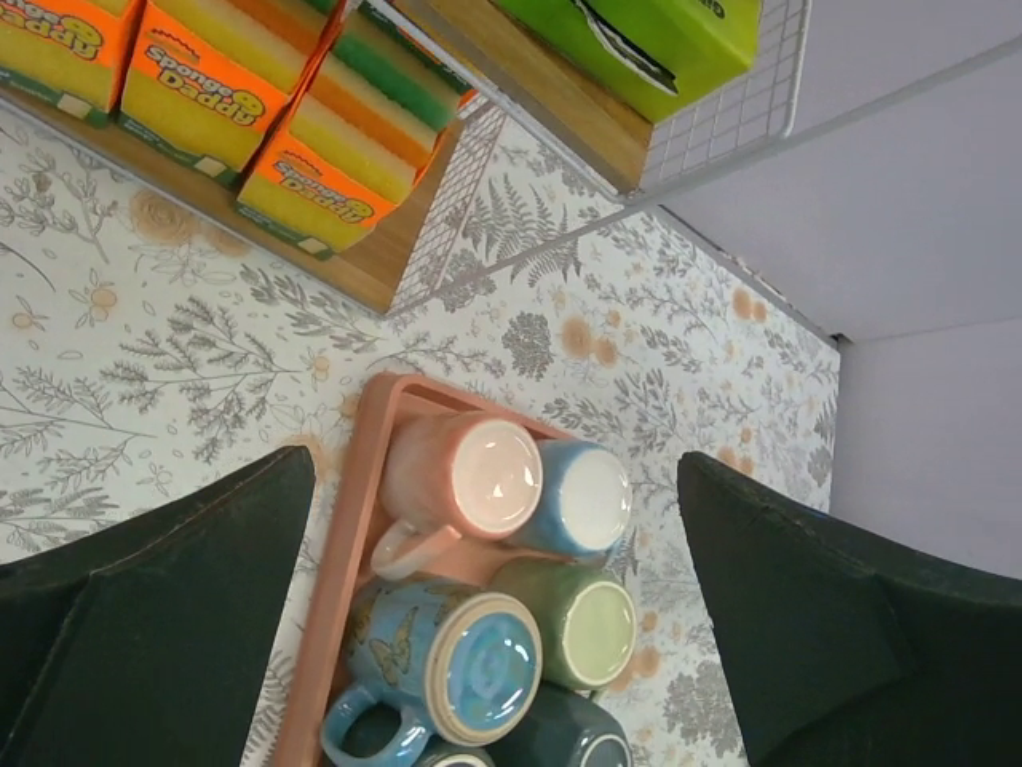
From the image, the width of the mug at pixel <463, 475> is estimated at 111mm.
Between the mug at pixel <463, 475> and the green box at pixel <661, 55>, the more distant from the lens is the mug.
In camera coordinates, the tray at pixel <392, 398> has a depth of 437mm.
